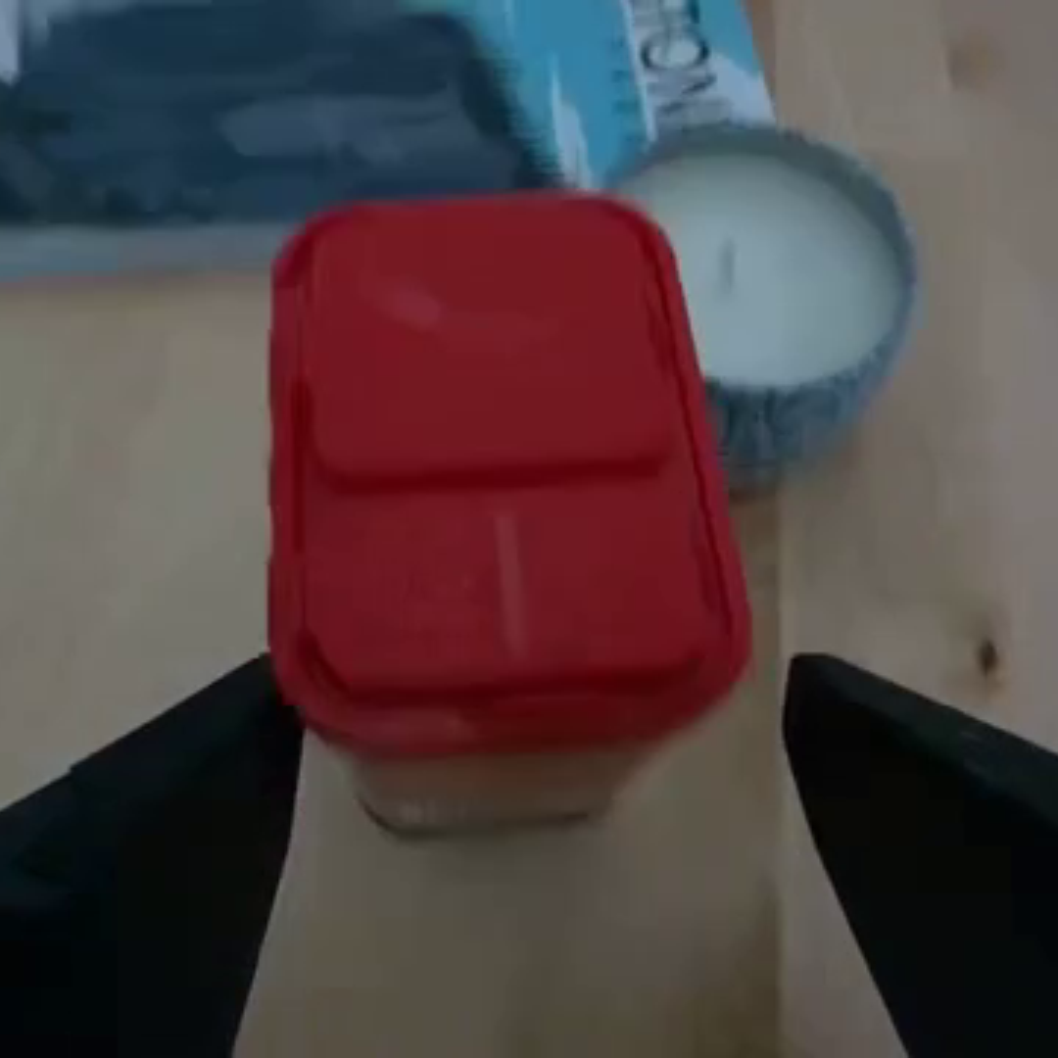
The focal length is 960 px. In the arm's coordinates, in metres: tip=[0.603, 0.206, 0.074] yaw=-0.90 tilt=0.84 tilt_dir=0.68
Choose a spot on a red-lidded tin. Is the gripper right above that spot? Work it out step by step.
Red-lidded tin: at (509, 601)
Spot straight below the gripper: (551, 697)
Offset right in the picture ≈ -0.005 m
Offset up in the picture ≈ 0.003 m
Picture right, in the arm's axes = (cos(yaw), sin(yaw)) = (cos(-0.90), sin(-0.90)) = (0.622, -0.783)
Picture up, in the arm's axes = (-sin(yaw), cos(yaw)) = (0.783, 0.622)
Move = offset right × picture right + offset up × picture up = -0.005 × (0.622, -0.783) + 0.003 × (0.783, 0.622) = (-0.001, 0.006) m
New position = tip + move = (0.603, 0.206) + (-0.001, 0.006) = (0.602, 0.212) m
Distance to move = √((-0.001)² + 0.006²) = 0.006 m
Lined up (within 0.02 m)? 0.006 < 0.02, so yes
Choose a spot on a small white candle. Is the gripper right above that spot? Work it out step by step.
Small white candle: at (783, 254)
Spot straight below the gripper: (551, 697)
Offset right in the picture ≈ 0.048 m
Offset up in the picture ≈ 0.091 m
Picture right, in the arm's axes = (cos(yaw), sin(yaw)) = (cos(-0.90), sin(-0.90)) = (0.622, -0.783)
Picture up, in the arm's axes = (-sin(yaw), cos(yaw)) = (0.783, 0.622)
Move = offset right × picture right + offset up × picture up = 0.048 × (0.622, -0.783) + 0.091 × (0.783, 0.622) = (0.101, 0.019) m
New position = tip + move = (0.603, 0.206) + (0.101, 0.019) = (0.704, 0.225) m
Distance to move = √(0.101² + 0.019²) = 0.103 m
Lined up (within 0.02 m)? 0.103 ≥ 0.02, so no
